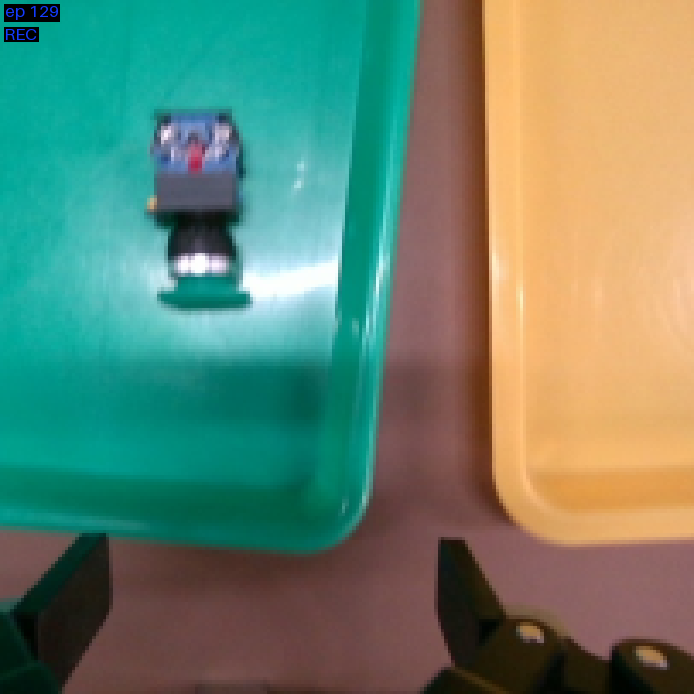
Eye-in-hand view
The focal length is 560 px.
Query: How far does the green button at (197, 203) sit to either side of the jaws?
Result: left by 37 mm
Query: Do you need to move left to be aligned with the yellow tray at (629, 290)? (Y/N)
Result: N
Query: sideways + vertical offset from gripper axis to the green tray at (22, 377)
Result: left by 123 mm / up by 36 mm
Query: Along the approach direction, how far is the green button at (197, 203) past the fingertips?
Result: 77 mm
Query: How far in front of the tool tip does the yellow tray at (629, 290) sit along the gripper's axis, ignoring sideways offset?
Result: 112 mm
